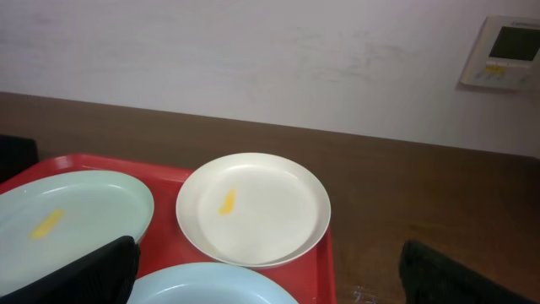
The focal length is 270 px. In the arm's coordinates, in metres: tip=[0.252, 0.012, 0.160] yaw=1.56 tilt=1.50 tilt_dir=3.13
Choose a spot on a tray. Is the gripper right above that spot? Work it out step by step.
Tray: at (305, 277)
Going straight down, the gripper lands: below the picture
Gap right in the picture: about 0.052 m
Gap up in the picture: about 0.119 m
Picture right, in the arm's axes = (cos(yaw), sin(yaw)) = (cos(1.56), sin(1.56)) = (0.011, 1.000)
Picture up, in the arm's axes = (-sin(yaw), cos(yaw)) = (-1.000, 0.011)
Move = gap right * picture right + gap up * picture up = 0.052 * (0.011, 1.000) + 0.119 * (-1.000, 0.011) = (-0.118, 0.053) m
New position = tip + move = (0.252, 0.012) + (-0.118, 0.053) = (0.134, 0.065) m
Distance to move = sqrt((-0.118)^2 + 0.053^2) = 0.129 m
Lined up (within 0.02 m)? 0.129 >= 0.02, so no
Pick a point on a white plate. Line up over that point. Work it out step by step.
White plate: at (256, 236)
Going straight down, the gripper lands: below the picture
Gap right in the picture: about -0.001 m
Gap up in the picture: about 0.167 m
Picture right, in the arm's axes = (cos(yaw), sin(yaw)) = (cos(1.56), sin(1.56)) = (0.011, 1.000)
Picture up, in the arm's axes = (-sin(yaw), cos(yaw)) = (-1.000, 0.011)
Move = gap right * picture right + gap up * picture up = -0.001 * (0.011, 1.000) + 0.167 * (-1.000, 0.011) = (-0.167, 0.001) m
New position = tip + move = (0.252, 0.012) + (-0.167, 0.001) = (0.085, 0.013) m
Distance to move = sqrt((-0.167)^2 + 0.001^2) = 0.167 m
Lined up to begin with (within 0.02 m)? 0.167 >= 0.02, so no
